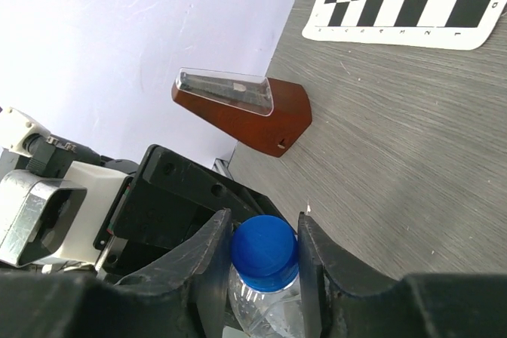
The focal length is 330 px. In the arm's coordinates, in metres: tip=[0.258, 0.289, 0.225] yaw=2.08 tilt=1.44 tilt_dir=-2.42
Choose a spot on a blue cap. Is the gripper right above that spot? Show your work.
Blue cap: at (263, 241)
Spot straight below the gripper: (496, 267)
Offset right in the image ≈ 0.014 m (measured in the arm's xy plane; from this camera angle, the point appears left of the landing spot)
Offset up in the image ≈ -0.015 m (measured in the arm's xy plane; from this camera angle, the point appears above the landing spot)
Image right, in the arm's axes = (cos(yaw), sin(yaw)) = (cos(2.08), sin(2.08)) = (-0.487, 0.873)
Image up, in the arm's axes = (-sin(yaw), cos(yaw)) = (-0.873, -0.487)
Move = offset right · image right + offset up · image up = 0.014 · (-0.487, 0.873) + (-0.015) · (-0.873, -0.487) = (0.006, 0.020) m
New position = tip + move = (0.258, 0.289) + (0.006, 0.020) = (0.264, 0.309) m
Distance to move = √(0.006² + 0.020²) = 0.021 m
Lined up (within 0.02 m)? 0.021 ≥ 0.02, so no
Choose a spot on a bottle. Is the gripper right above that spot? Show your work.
Bottle: at (265, 327)
Spot straight below the gripper: (496, 267)
Offset right in the image ≈ -0.039 m
Offset up in the image ≈ -0.045 m
Image right, in the arm's axes = (cos(yaw), sin(yaw)) = (cos(2.08), sin(2.08)) = (-0.487, 0.873)
Image up, in the arm's axes = (-sin(yaw), cos(yaw)) = (-0.873, -0.487)
Move = offset right · image right + offset up · image up = -0.039 · (-0.487, 0.873) + (-0.045) · (-0.873, -0.487) = (0.058, -0.012) m
New position = tip + move = (0.258, 0.289) + (0.058, -0.012) = (0.316, 0.277) m
Distance to move = √(0.058² + (-0.012)²) = 0.059 m
Lined up (within 0.02 m)? 0.059 ≥ 0.02, so no
